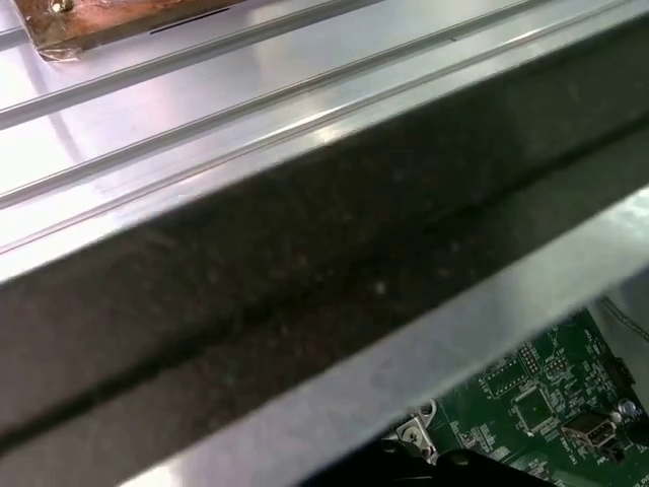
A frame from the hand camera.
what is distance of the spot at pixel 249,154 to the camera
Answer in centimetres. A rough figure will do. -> 21cm.
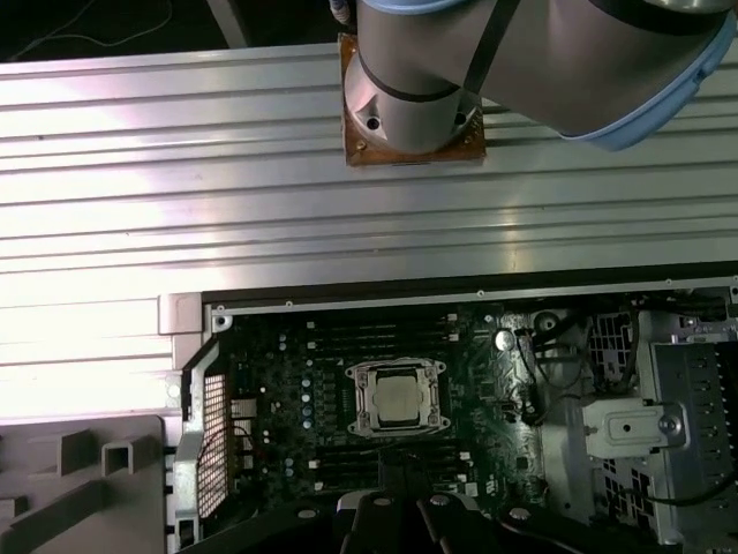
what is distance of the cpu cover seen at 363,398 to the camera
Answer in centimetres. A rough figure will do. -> 46cm.
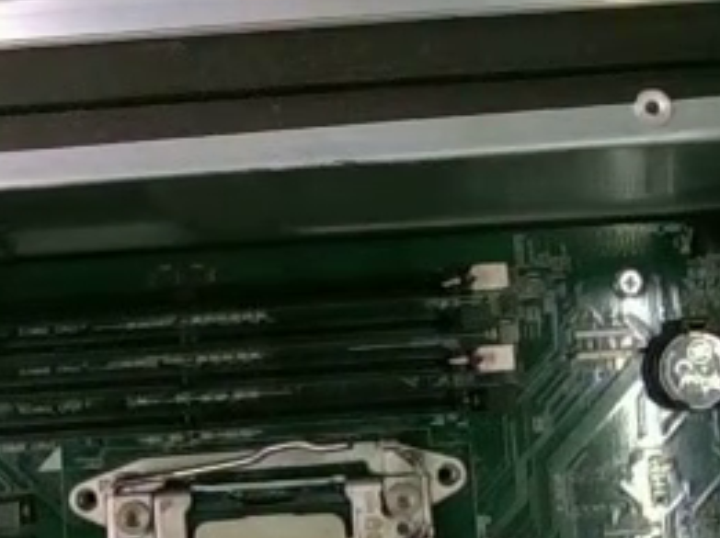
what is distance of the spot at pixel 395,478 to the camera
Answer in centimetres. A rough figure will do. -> 28cm.
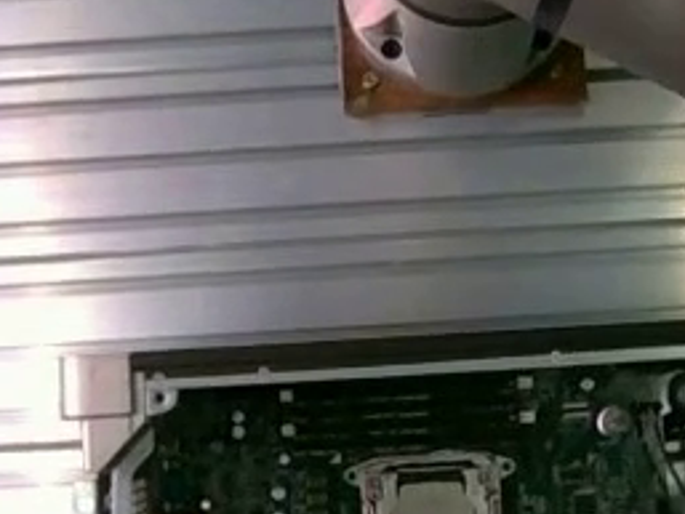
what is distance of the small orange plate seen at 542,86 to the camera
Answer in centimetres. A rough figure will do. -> 68cm.
